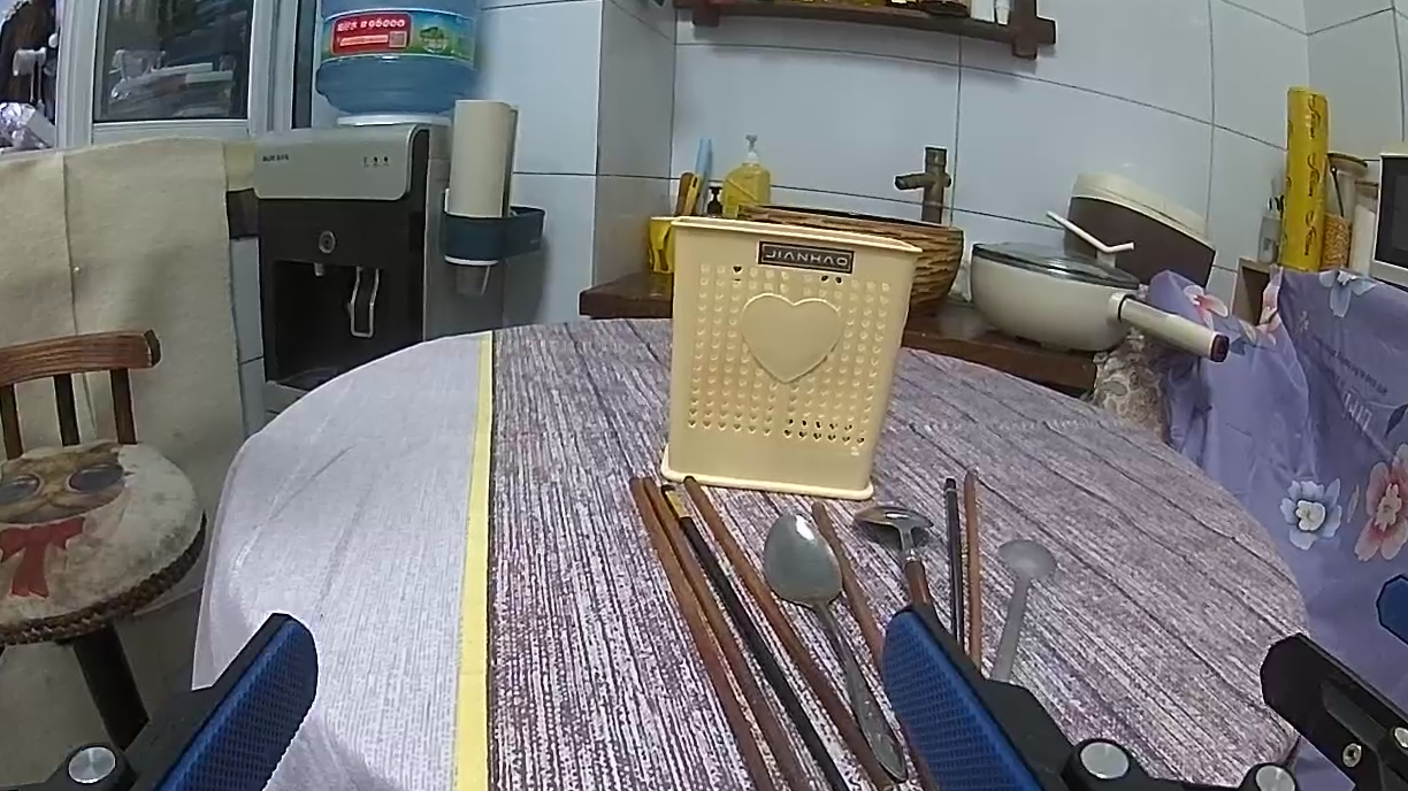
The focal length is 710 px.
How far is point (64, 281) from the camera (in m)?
0.724
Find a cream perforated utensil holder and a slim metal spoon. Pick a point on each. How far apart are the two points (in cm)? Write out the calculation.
Cream perforated utensil holder: pixel (788, 356), depth: about 39.0 cm
Slim metal spoon: pixel (1025, 569), depth: about 32.2 cm
Difference in the image plane: about 16.7 cm
Depth difference = 39.0 - 32.2 = 6.8 cm
Total distance = sqrt(difference in the image plane^2 + depth difference^2) = sqrt(16.7^2 + 6.8^2) = 18.0 cm
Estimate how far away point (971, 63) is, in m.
1.136
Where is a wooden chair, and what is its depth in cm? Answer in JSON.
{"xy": [61, 494], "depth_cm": 54.6}
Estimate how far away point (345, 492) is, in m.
0.388
